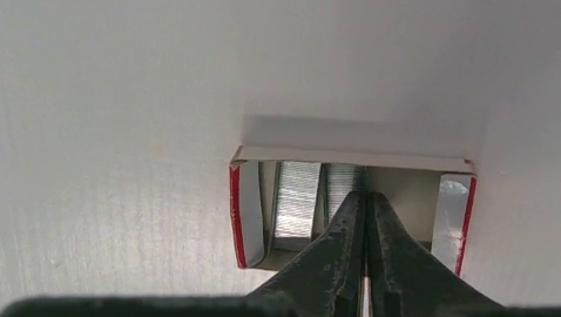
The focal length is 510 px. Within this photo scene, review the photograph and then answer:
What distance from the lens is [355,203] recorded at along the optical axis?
0.13 m

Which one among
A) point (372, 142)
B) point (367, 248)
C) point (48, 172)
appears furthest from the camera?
point (48, 172)

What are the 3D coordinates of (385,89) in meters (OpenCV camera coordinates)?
(0.029, -0.019, 0.135)

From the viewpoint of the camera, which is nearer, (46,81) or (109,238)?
(46,81)

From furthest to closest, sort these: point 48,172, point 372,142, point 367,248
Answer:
point 48,172, point 372,142, point 367,248

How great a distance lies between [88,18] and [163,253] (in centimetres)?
7.6

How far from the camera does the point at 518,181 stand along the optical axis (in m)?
0.14

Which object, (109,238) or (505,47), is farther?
(109,238)

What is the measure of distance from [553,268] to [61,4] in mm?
163

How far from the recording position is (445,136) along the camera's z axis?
0.450 ft

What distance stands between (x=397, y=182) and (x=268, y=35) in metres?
0.05

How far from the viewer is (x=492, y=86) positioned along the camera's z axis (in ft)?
0.42

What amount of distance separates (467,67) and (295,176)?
0.06 metres

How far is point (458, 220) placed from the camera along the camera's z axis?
142 millimetres

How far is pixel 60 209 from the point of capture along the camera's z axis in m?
0.18

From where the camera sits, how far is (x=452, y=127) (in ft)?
0.45

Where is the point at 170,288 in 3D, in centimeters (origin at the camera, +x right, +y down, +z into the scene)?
(-3.6, 4.4, 18.2)

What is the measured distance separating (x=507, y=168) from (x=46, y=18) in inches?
5.27

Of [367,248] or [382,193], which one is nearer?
[367,248]

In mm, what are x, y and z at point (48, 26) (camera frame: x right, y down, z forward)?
(-61, -36, 148)

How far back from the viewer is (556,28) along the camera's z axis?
0.12 meters

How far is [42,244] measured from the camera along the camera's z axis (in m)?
0.18

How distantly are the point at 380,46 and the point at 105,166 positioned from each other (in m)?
0.09
